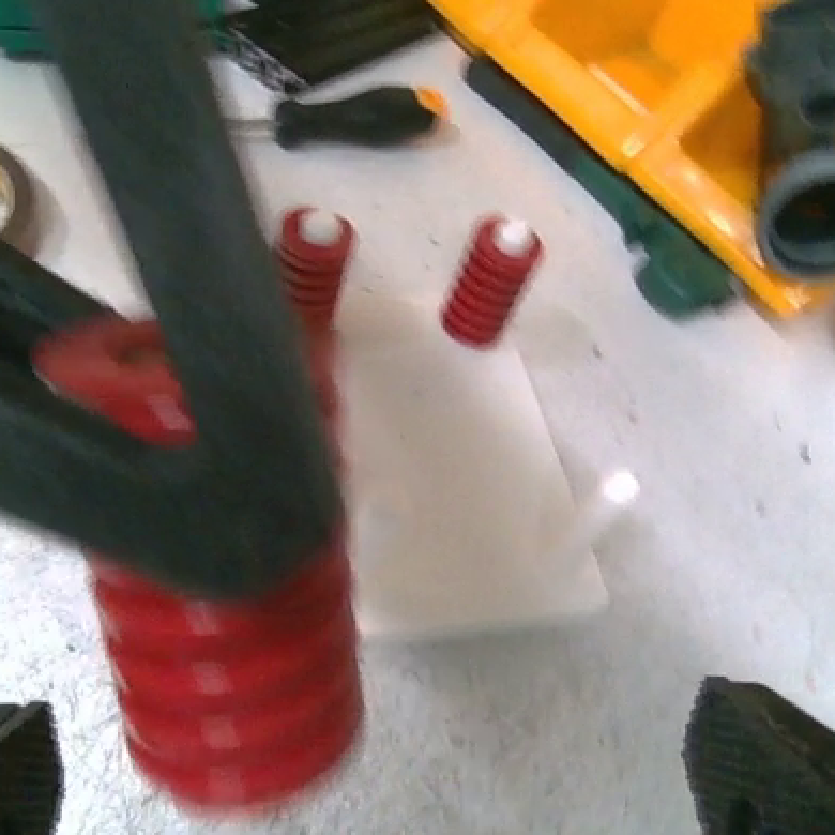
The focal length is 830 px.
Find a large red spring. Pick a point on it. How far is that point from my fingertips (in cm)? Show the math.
Where the fingertips would meet: at (359, 733), depth: about 9.6 cm
Large red spring: at (502, 255), depth: about 33.0 cm
Forward = object depth - fingertip depth = 33.0 - 9.6 = 23.4 cm
Right of the fingertips: about 5.9 cm
Down from the fingertips: about -10.8 cm
Total distance = sqrt(forward^2 + right^2 + down^2) = sqrt(23.4^2 + 5.9^2 + (-10.8)^2) = 26.4 cm
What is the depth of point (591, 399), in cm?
38.4
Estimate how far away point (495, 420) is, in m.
0.361
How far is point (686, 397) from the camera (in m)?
0.400
